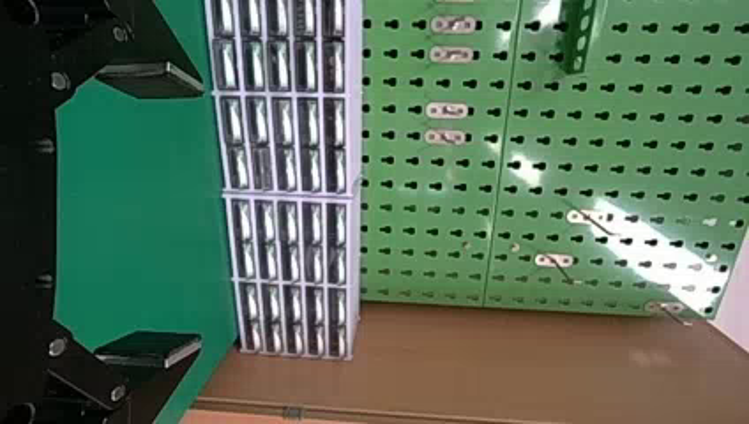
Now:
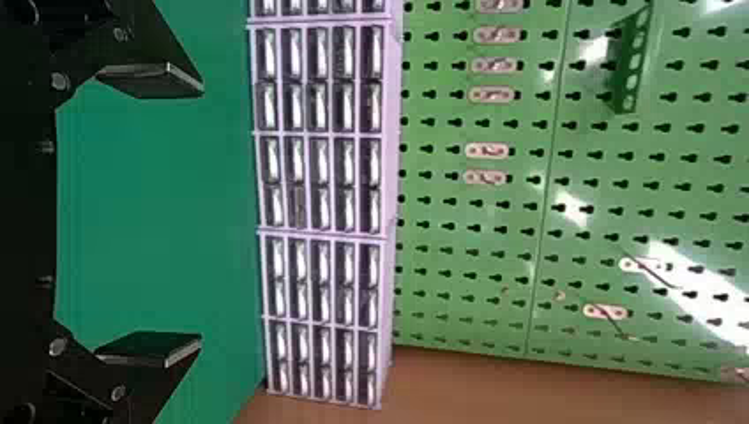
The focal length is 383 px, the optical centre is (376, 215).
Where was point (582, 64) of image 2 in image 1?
[536, 25]
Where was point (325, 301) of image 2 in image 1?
[295, 261]
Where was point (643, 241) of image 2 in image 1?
[588, 194]
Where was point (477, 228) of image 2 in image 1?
[439, 186]
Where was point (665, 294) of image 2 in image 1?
[605, 242]
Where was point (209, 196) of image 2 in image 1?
[171, 159]
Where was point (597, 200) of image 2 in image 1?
[549, 157]
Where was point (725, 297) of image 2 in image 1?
[654, 242]
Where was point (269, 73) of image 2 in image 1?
[226, 29]
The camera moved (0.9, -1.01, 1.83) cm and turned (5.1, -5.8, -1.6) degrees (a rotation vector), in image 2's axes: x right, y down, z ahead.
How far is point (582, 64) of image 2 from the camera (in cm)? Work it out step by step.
Same point in image 1: (536, 25)
Lens distortion: small
Corrected for the turn = (536, 25) rotated by (-5.1, 5.8, 1.6) degrees = (581, 63)
Disparity in x = 581 - 582 = -1 px, too small to triangulate
Estimated depth ≈ 66.1 cm
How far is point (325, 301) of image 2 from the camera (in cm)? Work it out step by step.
Same point in image 1: (295, 261)
Lens distortion: small
Corrected for the turn = (295, 261) rotated by (-5.1, 5.8, 1.6) degrees = (332, 293)
Disparity in y = 293 - 301 = -8 px, too small to triangulate
Estimated depth ≈ 66.3 cm
